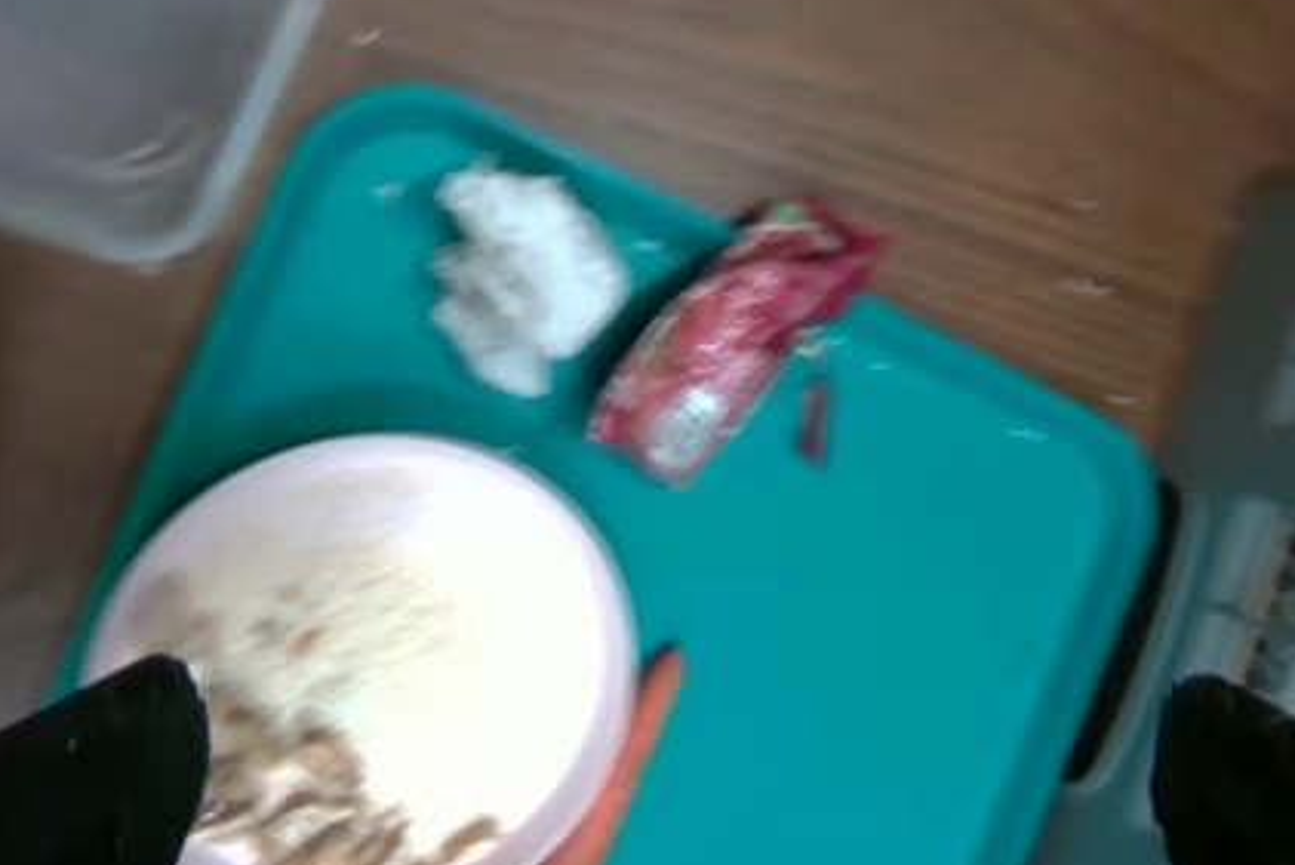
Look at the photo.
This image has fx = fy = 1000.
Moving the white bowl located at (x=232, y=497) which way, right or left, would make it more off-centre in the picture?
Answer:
left
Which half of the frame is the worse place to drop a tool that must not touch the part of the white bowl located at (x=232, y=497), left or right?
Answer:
left
